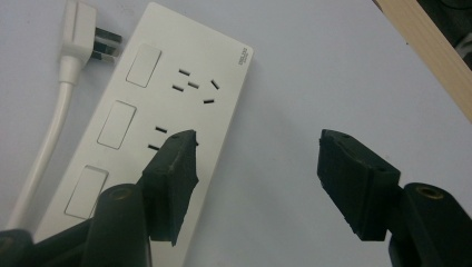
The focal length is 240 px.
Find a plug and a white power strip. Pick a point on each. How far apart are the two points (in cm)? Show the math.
Plug: pixel (89, 41), depth ≈ 15.1 cm
White power strip: pixel (170, 94), depth ≈ 16.5 cm
Offset across the image ≈ 5.7 cm
Depth offset = 16.5 − 15.1 = 1.4 cm
Total distance = √(offset across the image² + depth offset²) = √(5.7² + 1.4²) = 5.9 cm
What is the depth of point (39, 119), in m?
0.164
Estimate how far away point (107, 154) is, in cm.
14.9
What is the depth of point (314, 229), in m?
0.205
